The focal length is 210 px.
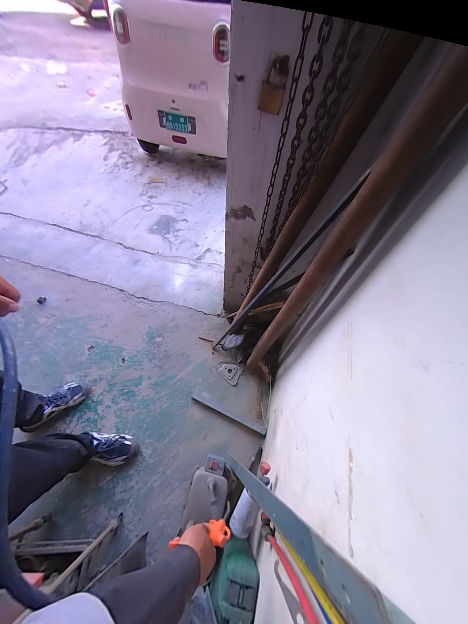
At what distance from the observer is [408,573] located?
206 mm

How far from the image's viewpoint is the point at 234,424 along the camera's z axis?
95.3cm

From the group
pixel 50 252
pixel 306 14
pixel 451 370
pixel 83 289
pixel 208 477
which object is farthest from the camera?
pixel 50 252

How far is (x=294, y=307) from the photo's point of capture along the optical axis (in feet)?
2.00

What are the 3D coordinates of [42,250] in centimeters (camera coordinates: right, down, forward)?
(-131.2, -42.4, 144.1)

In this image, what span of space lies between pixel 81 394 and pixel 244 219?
1.05m

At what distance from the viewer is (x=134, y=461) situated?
0.90 m

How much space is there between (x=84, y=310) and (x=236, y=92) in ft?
4.12

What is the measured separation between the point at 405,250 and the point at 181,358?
3.351ft

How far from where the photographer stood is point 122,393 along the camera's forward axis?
102.4cm

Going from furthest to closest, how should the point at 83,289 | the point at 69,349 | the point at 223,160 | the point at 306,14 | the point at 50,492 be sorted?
the point at 223,160
the point at 83,289
the point at 69,349
the point at 50,492
the point at 306,14

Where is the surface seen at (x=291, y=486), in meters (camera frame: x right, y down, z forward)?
(0.142, 0.436, 0.525)

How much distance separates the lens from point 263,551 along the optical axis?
2.026 feet

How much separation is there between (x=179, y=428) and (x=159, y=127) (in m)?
2.29

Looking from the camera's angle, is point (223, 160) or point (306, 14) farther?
point (223, 160)

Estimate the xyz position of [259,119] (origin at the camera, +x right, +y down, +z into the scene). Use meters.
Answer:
(0.056, -0.429, 0.468)

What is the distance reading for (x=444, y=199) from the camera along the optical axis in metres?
0.29

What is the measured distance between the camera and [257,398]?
3.419 feet

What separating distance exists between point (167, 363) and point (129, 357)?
0.20 meters

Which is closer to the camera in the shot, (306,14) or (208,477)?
(306,14)

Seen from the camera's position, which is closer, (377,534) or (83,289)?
(377,534)

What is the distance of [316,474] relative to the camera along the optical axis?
0.43 m

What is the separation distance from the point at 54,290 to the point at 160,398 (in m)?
0.93
